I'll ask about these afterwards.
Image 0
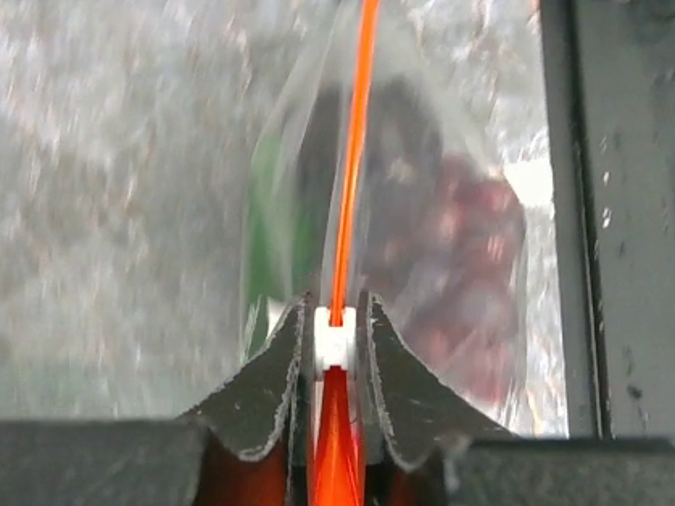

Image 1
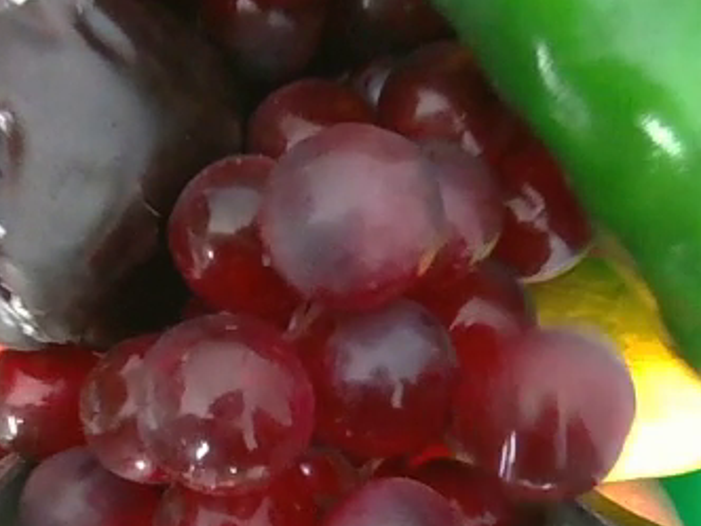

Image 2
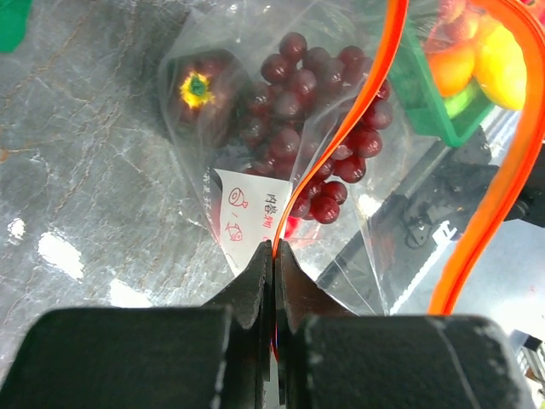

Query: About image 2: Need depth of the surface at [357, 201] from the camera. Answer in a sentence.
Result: The depth is 41.3 cm.
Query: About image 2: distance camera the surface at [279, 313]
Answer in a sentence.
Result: That's 7.6 cm.
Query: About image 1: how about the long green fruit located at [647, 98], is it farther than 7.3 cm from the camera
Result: Yes
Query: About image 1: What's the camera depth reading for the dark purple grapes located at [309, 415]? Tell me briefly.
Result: Roughly 9.3 cm from the viewpoint.
